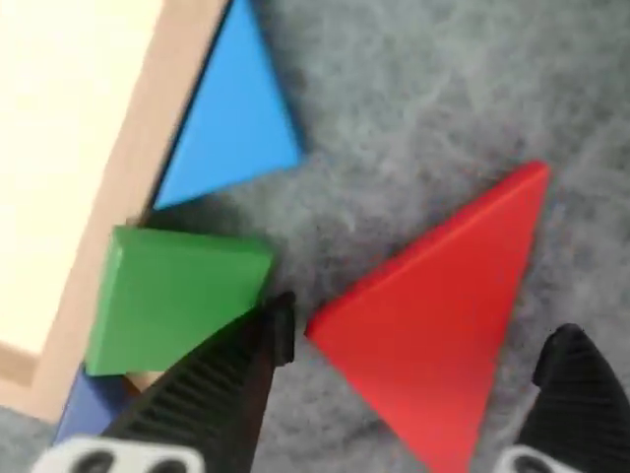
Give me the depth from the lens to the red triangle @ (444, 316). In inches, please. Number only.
4.5
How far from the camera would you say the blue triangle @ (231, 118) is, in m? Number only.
0.093
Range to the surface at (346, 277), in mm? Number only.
117
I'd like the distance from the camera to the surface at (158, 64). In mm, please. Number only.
88
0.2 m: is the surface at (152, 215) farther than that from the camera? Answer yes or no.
no
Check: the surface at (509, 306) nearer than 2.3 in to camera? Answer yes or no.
no
